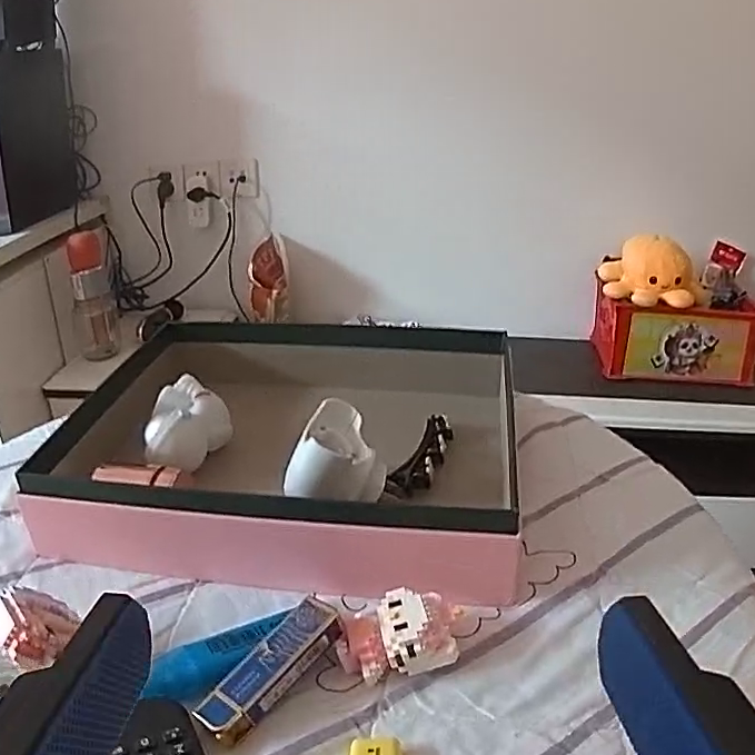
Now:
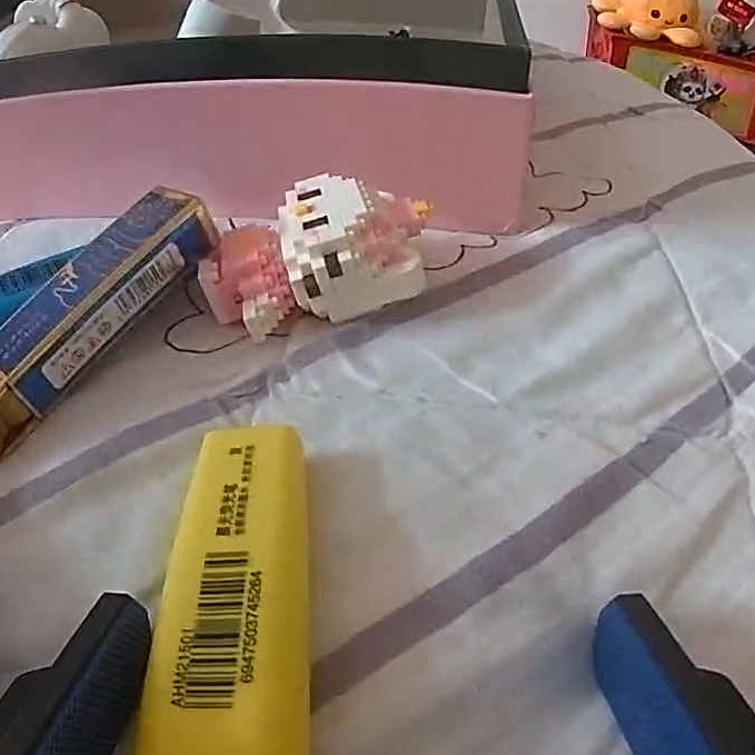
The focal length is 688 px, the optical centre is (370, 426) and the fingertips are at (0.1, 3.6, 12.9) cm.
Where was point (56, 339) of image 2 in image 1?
[266, 689]
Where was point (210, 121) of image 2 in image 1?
[326, 543]
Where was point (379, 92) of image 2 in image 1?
[430, 536]
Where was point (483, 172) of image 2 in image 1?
[493, 576]
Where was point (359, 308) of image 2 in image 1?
[424, 669]
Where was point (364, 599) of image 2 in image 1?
out of view
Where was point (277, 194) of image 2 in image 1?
[374, 593]
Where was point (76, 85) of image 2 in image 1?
[235, 513]
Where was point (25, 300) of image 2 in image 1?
[239, 661]
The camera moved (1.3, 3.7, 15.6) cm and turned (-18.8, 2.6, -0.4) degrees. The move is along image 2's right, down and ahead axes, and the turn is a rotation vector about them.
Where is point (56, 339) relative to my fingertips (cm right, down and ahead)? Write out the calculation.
Match in image 1: (266, 689)
Lens distortion: too large to triangulate
Depth ≈ 14.4 cm
Right of the camera ≈ -7.1 cm
Down from the camera ≈ -2.0 cm
Offset = (right, down, depth) − fingertips = (-7.1, -2.0, 14.4) − (0.1, 3.6, 12.9) = (-7.2, -5.6, 1.5) cm
Between the fingers? no
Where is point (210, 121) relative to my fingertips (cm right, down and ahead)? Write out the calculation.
Match in image 1: (326, 543)
Lens distortion: too large to triangulate
Depth ≈ 18.5 cm
Right of the camera ≈ -4.7 cm
Down from the camera ≈ -9.0 cm
Offset = (right, down, depth) − fingertips = (-4.7, -9.0, 18.5) − (0.1, 3.6, 12.9) = (-4.8, -12.6, 5.6) cm
Between the fingers? no
